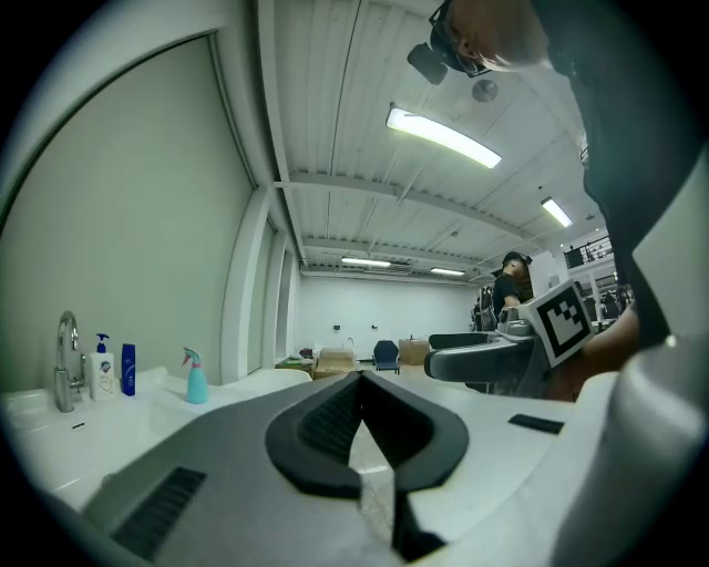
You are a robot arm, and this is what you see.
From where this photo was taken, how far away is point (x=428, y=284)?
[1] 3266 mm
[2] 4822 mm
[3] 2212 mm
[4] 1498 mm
[2]
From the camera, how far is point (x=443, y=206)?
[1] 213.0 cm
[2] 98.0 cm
[1]
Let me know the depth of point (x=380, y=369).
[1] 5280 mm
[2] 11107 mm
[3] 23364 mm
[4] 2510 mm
[4]
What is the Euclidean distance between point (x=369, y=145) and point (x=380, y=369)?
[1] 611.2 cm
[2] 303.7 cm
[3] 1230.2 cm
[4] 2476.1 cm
[2]
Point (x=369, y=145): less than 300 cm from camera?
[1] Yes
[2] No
[1]
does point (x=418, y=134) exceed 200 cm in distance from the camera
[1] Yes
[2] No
[2]
